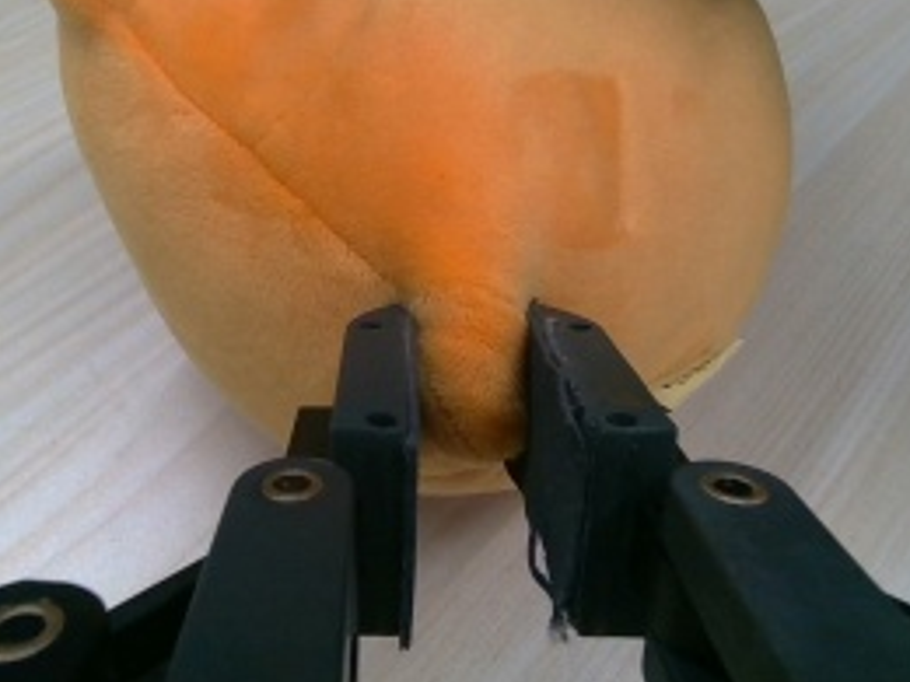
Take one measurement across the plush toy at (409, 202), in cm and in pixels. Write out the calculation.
Actual size ≈ 10.6 cm
Opposite edges: (106, 202), (785, 202)
Apparent size = 785 - 106 = 679 px
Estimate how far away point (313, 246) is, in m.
0.097
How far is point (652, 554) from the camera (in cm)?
7.8
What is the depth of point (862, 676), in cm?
4.8
